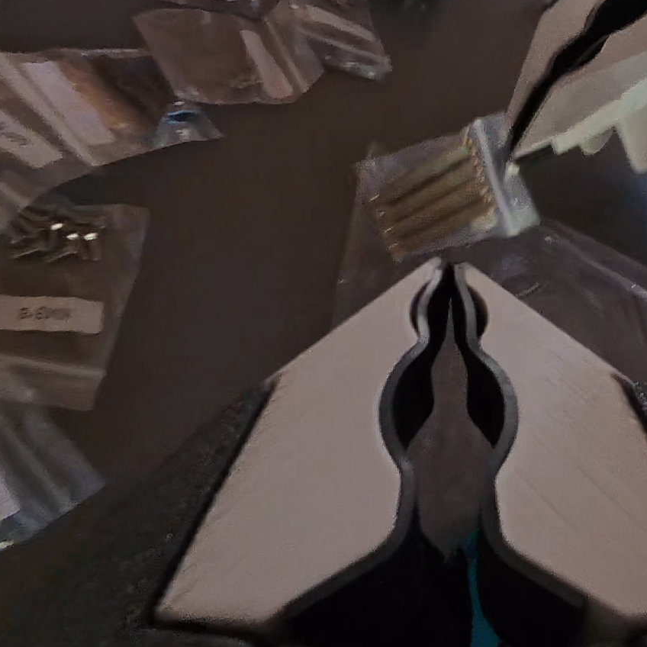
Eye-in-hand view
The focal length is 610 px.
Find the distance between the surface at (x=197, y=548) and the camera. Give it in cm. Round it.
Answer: Approximately 8 cm
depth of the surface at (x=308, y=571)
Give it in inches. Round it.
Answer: Approximately 3 in
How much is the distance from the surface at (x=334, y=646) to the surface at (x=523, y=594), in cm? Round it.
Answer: Approximately 2 cm
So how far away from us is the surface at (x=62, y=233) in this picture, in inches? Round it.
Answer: Approximately 8 in
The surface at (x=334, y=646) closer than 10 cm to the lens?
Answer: Yes
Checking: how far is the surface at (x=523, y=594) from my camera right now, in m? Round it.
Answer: Approximately 0.07 m
